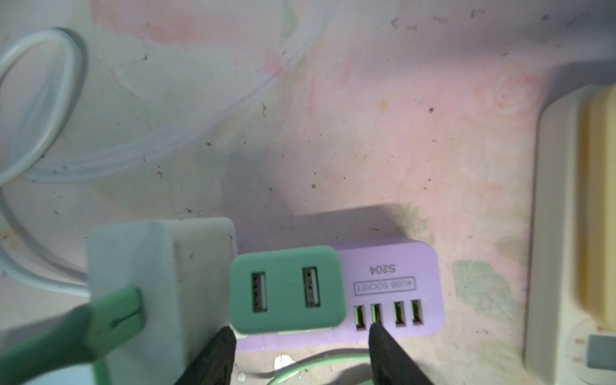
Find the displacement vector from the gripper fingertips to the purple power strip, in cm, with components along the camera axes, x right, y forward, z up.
(4.9, 2.5, 1.7)

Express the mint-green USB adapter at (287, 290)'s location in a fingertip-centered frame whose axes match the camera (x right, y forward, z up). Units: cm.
(-0.5, -1.7, 2.2)

